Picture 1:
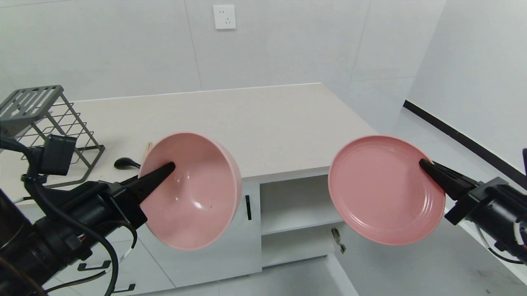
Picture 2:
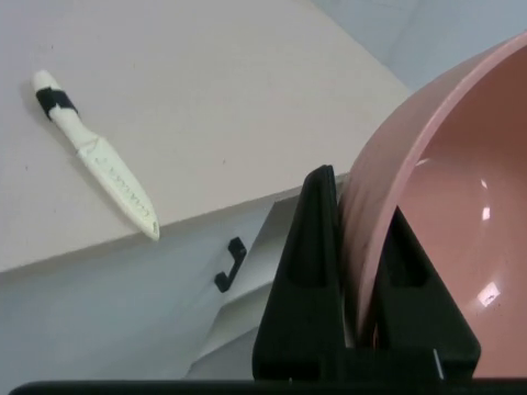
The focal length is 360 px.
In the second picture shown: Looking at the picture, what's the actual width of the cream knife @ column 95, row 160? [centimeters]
2.8
